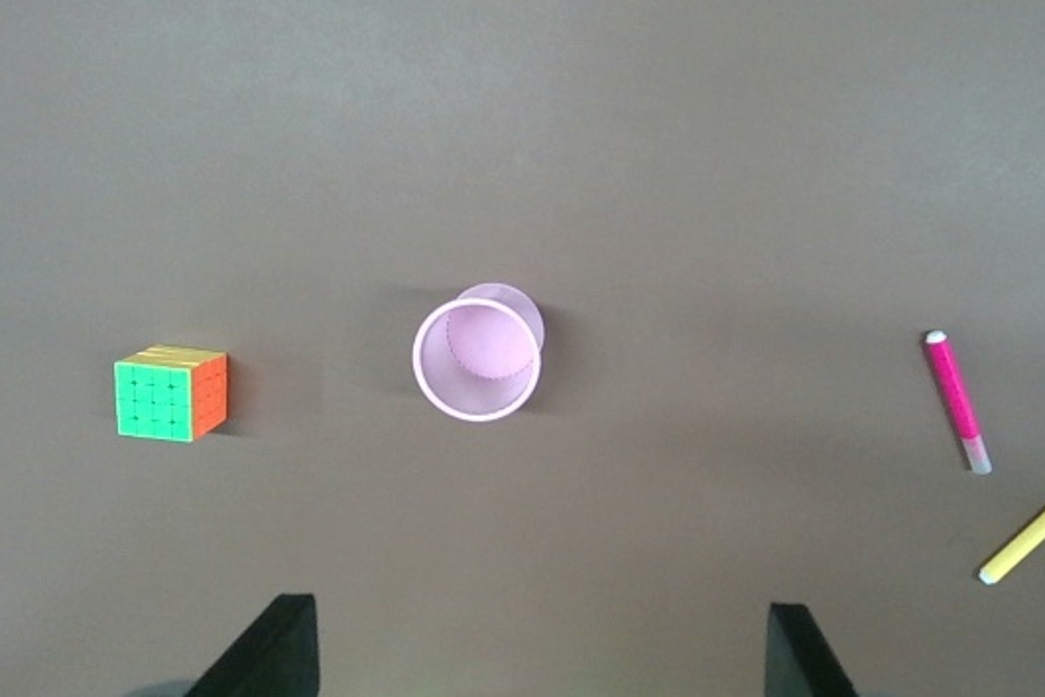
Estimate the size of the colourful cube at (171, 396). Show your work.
True size ~ 7.7 cm
Edge pixels: (171, 347), (171, 440)
Size in the image = 440 - 347 = 93 px
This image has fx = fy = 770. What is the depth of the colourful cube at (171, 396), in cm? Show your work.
Depth = focal length * true size / size in the image = 770 * 7.7 / 93 = 63.8 cm
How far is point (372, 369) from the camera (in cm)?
64.8
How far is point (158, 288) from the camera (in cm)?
63.6
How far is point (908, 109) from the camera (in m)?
0.58
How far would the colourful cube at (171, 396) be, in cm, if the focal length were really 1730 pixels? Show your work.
Depth = focal length * true size / size in the image = 1730 * 7.7 / 93 = 143.2 cm
